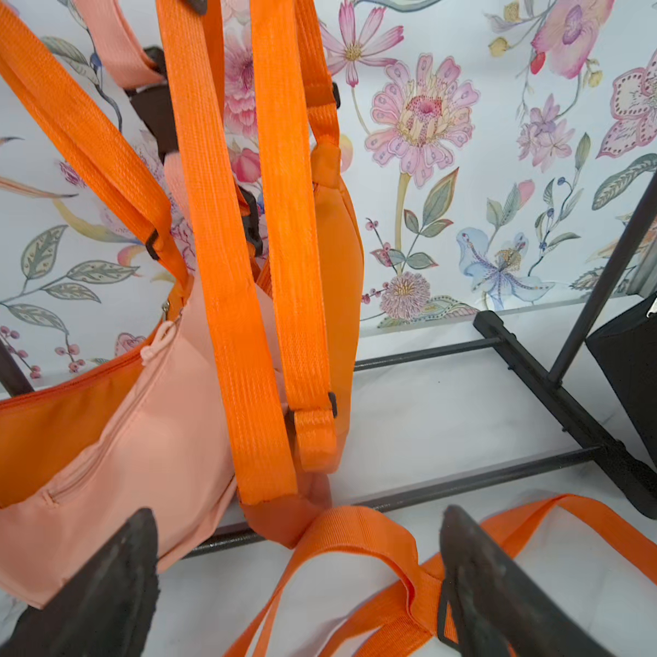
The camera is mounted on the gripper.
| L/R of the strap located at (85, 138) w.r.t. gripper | Left |
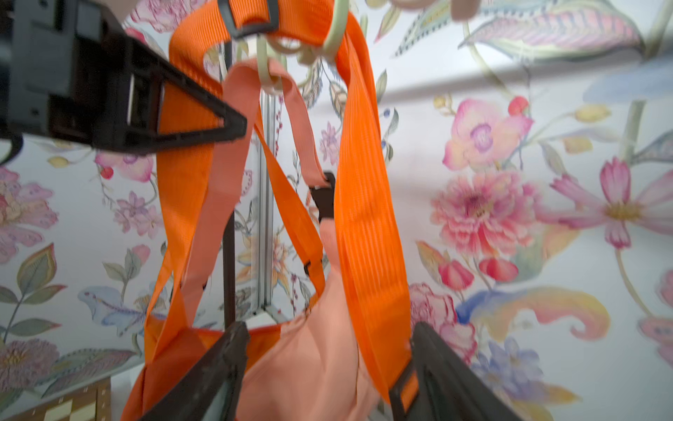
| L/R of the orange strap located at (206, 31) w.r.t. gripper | Left |
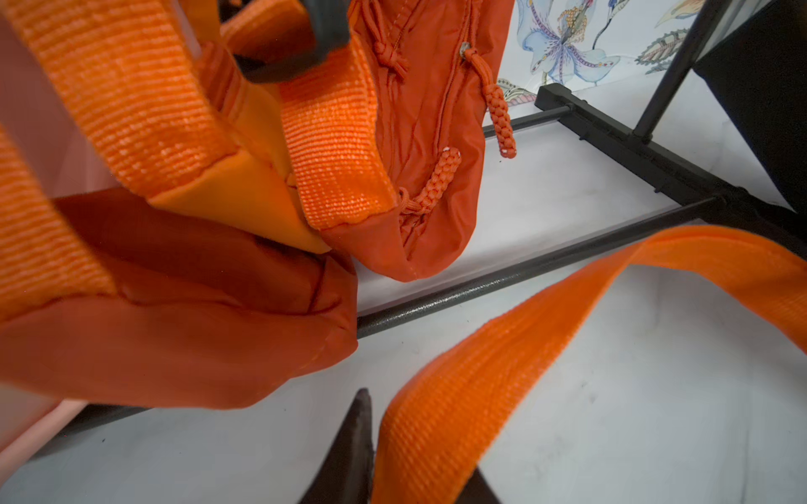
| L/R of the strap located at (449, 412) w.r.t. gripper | Right |
